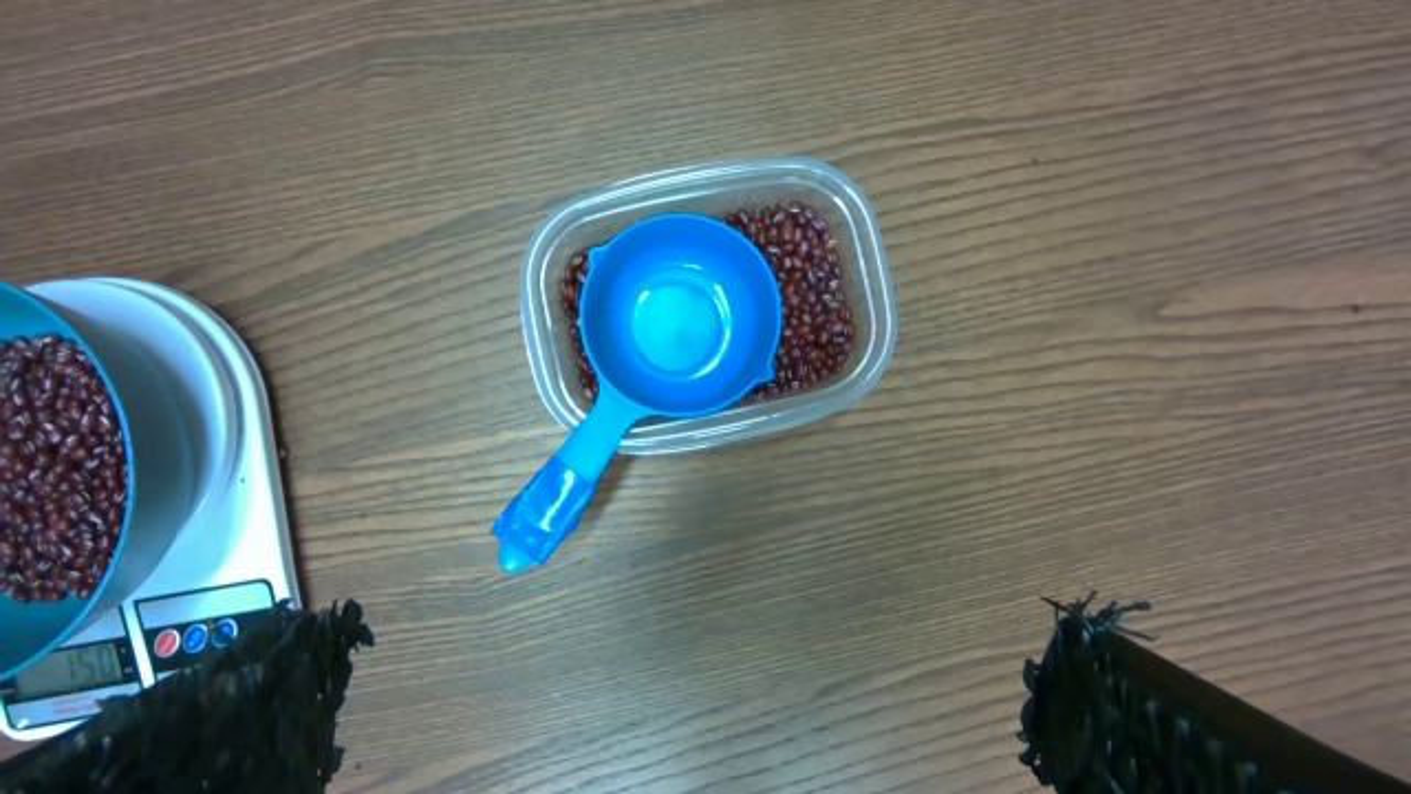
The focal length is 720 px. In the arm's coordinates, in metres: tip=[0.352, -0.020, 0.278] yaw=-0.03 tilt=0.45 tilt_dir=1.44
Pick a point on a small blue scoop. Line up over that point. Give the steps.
Small blue scoop: pixel (677, 307)
Going straight down, the gripper lands at: (675, 469)
Offset right in the image: about 0.000 m
Offset up in the image: about 0.079 m
Image right, in the arm's axes = (cos(yaw), sin(yaw)) = (cos(-0.03), sin(-0.03)) = (1.000, -0.030)
Image up, in the arm's axes = (-sin(yaw), cos(yaw)) = (0.030, 1.000)
Move = offset right * image right + offset up * image up = 0.000 * (1.000, -0.030) + 0.079 * (0.030, 1.000) = (0.002, 0.079) m
Target = tip + move = (0.352, -0.020) + (0.002, 0.079) = (0.354, 0.059) m
Length of the move = sqrt(0.002^2 + 0.079^2) = 0.079 m
Lined up already (within 0.02 m)? 0.079 >= 0.02, so no
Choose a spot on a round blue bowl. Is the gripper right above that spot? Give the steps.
Round blue bowl: pixel (144, 400)
Going straight down, the gripper lands at: (675, 469)
Offset right in the image: about -0.219 m
Offset up in the image: about 0.034 m
Image right, in the arm's axes = (cos(yaw), sin(yaw)) = (cos(-0.03), sin(-0.03)) = (1.000, -0.030)
Image up, in the arm's axes = (-sin(yaw), cos(yaw)) = (0.030, 1.000)
Move = offset right * image right + offset up * image up = -0.219 * (1.000, -0.030) + 0.034 * (0.030, 1.000) = (-0.218, 0.041) m
Target = tip + move = (0.352, -0.020) + (-0.218, 0.041) = (0.134, 0.021) m
Length of the move = sqrt((-0.218)^2 + 0.041^2) = 0.222 m
Lined up (within 0.02 m)? 0.222 >= 0.02, so no
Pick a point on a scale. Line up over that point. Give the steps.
Scale: pixel (212, 587)
Going straight down, the gripper lands at: (675, 469)
Offset right in the image: about -0.231 m
Offset up in the image: about -0.059 m
Image right, in the arm's axes = (cos(yaw), sin(yaw)) = (cos(-0.03), sin(-0.03)) = (1.000, -0.030)
Image up, in the arm's axes = (-sin(yaw), cos(yaw)) = (0.030, 1.000)
Move = offset right * image right + offset up * image up = -0.231 * (1.000, -0.030) + (-0.059) * (0.030, 1.000) = (-0.233, -0.052) m
Target = tip + move = (0.352, -0.020) + (-0.233, -0.052) = (0.119, -0.072) m
Length of the move = sqrt((-0.233)^2 + (-0.052)^2) = 0.239 m
Lined up already (within 0.02 m)? 0.239 >= 0.02, so no
